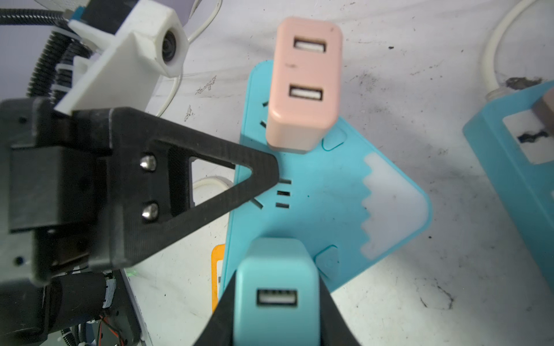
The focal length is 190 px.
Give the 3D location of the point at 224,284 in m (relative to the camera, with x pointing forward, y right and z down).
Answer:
(0.106, -0.027, 0.060)

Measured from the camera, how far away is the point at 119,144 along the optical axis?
0.083m

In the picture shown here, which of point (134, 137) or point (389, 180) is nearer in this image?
point (134, 137)

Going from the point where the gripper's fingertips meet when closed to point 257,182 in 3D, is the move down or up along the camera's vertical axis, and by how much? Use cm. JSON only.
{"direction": "up", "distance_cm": 4.3}

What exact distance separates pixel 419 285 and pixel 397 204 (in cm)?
9.2

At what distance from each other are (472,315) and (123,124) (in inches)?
9.57

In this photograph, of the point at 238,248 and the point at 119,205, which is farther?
the point at 238,248

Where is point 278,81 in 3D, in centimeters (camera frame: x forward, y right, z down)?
(7.3, 0.2, -3.0)

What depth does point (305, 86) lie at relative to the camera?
0.238 ft

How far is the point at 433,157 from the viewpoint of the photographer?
17.2 centimetres

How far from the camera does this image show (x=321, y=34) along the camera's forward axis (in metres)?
0.075

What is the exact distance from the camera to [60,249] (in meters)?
0.074

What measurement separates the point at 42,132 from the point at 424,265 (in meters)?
0.238

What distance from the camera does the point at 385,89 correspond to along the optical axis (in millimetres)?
204

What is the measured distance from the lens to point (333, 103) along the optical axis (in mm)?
72

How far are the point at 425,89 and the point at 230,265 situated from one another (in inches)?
8.81

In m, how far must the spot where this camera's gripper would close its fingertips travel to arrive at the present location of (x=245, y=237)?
0.024

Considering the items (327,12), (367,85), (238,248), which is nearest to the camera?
(238,248)

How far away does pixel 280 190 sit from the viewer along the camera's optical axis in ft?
0.364

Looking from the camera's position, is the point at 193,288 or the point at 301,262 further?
the point at 193,288

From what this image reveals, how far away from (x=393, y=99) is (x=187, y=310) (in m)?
0.324

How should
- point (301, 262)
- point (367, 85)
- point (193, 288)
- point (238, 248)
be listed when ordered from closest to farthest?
point (301, 262) < point (238, 248) < point (367, 85) < point (193, 288)

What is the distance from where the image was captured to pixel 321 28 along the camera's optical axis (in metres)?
0.075

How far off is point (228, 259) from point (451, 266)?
0.168 metres

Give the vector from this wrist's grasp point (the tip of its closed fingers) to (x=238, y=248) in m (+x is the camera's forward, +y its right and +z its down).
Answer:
(0.012, -0.018, -0.009)

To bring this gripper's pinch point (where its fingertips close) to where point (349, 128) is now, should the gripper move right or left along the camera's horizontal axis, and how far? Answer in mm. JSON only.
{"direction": "right", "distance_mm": 47}

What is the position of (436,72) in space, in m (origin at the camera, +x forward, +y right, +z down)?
(0.188, 0.157, -0.086)
